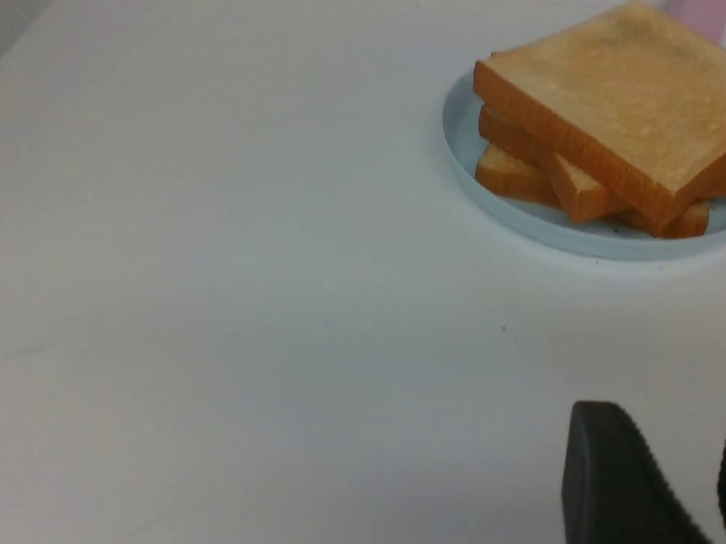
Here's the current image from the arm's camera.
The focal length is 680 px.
(1) Which is at a greater distance from the camera, the spot at pixel x=560, y=476 or the spot at pixel x=691, y=339?
Solution: the spot at pixel x=691, y=339
(2) How far are the toast located at x=643, y=106 and the spot at pixel x=544, y=292 from each other? A rough figure will do.
Solution: 4 in
(3) Please verify whether the lens is less than 18 in from the toast located at x=643, y=106. (yes/no)
Solution: yes
(4) How far into the scene is the spot at pixel x=653, y=245, counting from the camera? A rough figure will do.
Solution: 12 in
(5) Estimate the true distance between the spot at pixel x=186, y=366 and the spot at pixel x=646, y=335. A rough figure will do.
Solution: 8 in
